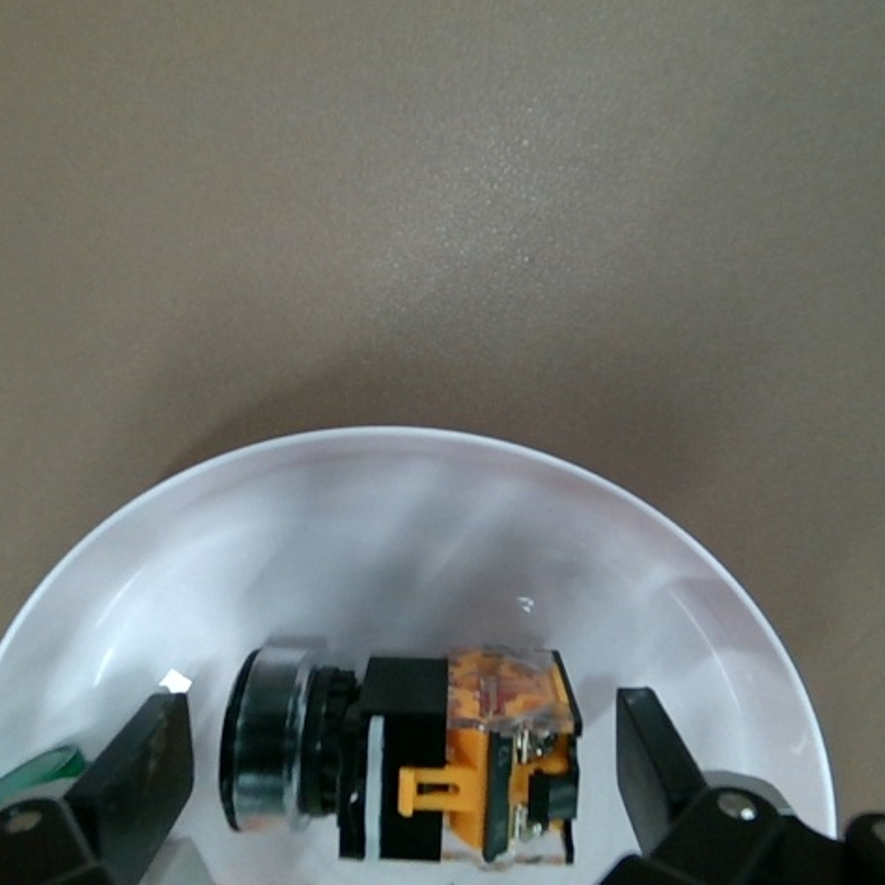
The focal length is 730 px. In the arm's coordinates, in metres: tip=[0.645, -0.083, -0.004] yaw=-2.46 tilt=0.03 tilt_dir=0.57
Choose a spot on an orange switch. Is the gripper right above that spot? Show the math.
Orange switch: at (409, 760)
Where the gripper would land: (402, 702)
Gap right in the picture ~ 0.004 m
Gap up in the picture ~ 0.003 m
Picture right, in the arm's axes = (cos(yaw), sin(yaw)) = (cos(-2.46), sin(-2.46)) = (-0.777, -0.630)
Picture up, in the arm's axes = (-sin(yaw), cos(yaw)) = (0.630, -0.777)
Move = gap right * picture right + gap up * picture up = 0.004 * (-0.777, -0.630) + 0.003 * (0.630, -0.777) = (-0.001, -0.005) m
Target = tip + move = (0.645, -0.083) + (-0.001, -0.005) = (0.644, -0.088) m
Distance to move = sqrt((-0.001)**2 + (-0.005)**2) = 0.005 m
Lined up (within 0.02 m)? 0.005 < 0.02, so yes
